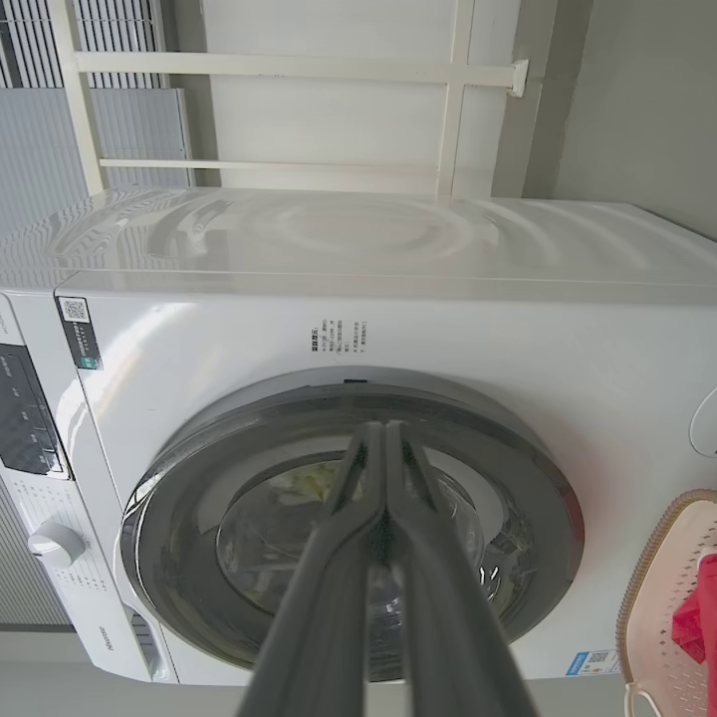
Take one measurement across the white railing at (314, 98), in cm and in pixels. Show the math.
True span ≈ 75.7 cm
Edge pixels: (68, 98), (462, 98)
Span in the image = 462 − 68 = 394 px
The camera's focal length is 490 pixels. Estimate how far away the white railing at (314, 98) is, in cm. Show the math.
Depth = focal length × true span / span in the image = 490 × 75.7 / 394 = 94.1 cm
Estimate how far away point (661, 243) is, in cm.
52.4
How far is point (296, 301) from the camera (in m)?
0.383
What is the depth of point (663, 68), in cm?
65.9
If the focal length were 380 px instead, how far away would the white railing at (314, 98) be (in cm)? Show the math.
Depth = focal length × true span / span in the image = 380 × 75.7 / 394 = 73.0 cm
